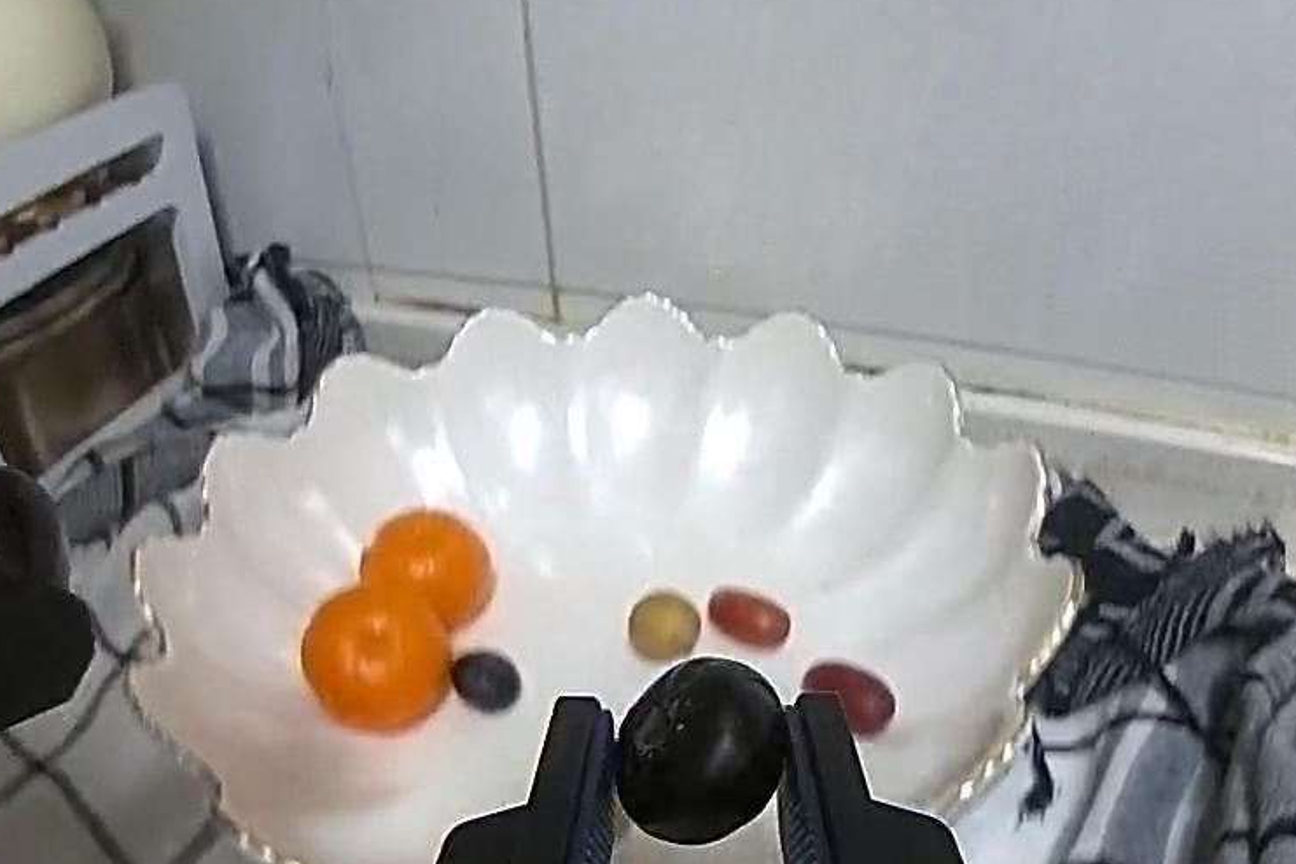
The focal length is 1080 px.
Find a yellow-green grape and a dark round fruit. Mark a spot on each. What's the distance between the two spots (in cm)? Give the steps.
Yellow-green grape: pixel (663, 625), depth ≈ 34.5 cm
Dark round fruit: pixel (702, 747), depth ≈ 11.4 cm
Gap across the image ≈ 3.0 cm
Depth gap = 34.5 - 11.4 = 23.1 cm
Distance = √(gap across the image² + depth gap²) = √(3.0² + 23.1²) = 23.3 cm
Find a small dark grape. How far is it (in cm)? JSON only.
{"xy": [483, 681], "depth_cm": 32.8}
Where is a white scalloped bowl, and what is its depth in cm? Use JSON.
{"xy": [611, 424], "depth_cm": 42.5}
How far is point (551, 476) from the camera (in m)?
0.418
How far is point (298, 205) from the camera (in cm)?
51.0
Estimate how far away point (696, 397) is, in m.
0.425
